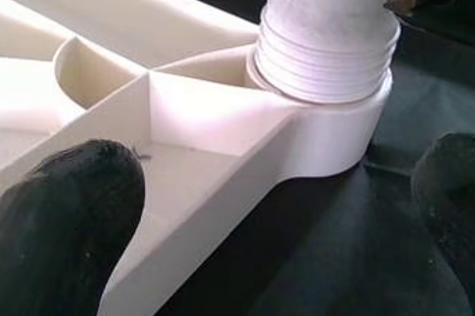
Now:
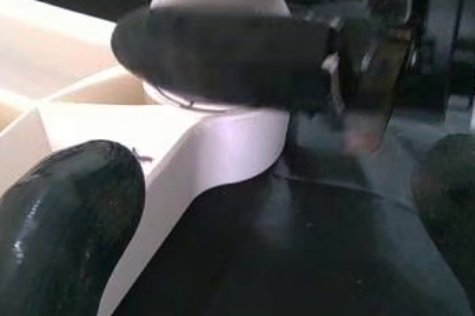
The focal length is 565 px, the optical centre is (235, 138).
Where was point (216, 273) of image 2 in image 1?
[290, 252]
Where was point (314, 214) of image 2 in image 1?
[388, 214]
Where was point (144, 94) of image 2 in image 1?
[246, 77]
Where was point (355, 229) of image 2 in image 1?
[427, 235]
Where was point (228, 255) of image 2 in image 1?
[303, 238]
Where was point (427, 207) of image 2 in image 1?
on the gripper
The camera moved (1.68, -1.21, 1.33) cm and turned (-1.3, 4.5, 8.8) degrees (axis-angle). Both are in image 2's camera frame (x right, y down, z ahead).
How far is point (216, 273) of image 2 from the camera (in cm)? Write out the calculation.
Same point in image 1: (290, 252)
Lens distortion: small
Without the rotation = (290, 252) rotated by (1.3, -4.5, -8.8) degrees = (261, 232)
Disparity in x = 261 − 216 = 45 px
Pixels from centre = 261 − 235 = 26 px
Depth = (focal length × move right − pixels from centre × move ahead) / disparity = (565 × 1.68 − 26 × 1.33) / 45 = (949.2 − 34.58) / 45 = 914.62 / 45 = 20.3 cm
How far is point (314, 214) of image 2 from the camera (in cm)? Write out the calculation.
Same point in image 1: (388, 214)
Lens distortion: small
Without the rotation = (388, 214) rotated by (1.3, -4.5, -8.8) degrees = (350, 179)
Disparity in x = 350 − 314 = 36 px
Pixels from centre = 350 − 235 = 115 px
Depth = (focal length × move right − pixels from centre × move ahead) / disparity = (565 × 1.68 − 115 × 1.33) / 36 = (949.2 − 152.95) / 36 = 796.25 / 36 = 22.1 cm
